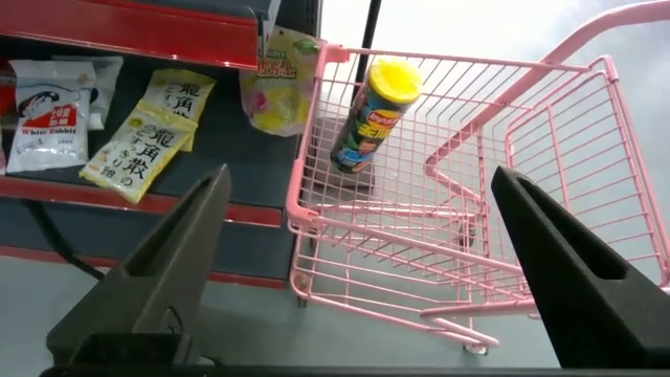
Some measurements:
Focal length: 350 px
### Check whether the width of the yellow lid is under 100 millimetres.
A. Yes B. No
A

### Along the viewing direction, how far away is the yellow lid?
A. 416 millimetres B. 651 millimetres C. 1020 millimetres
A

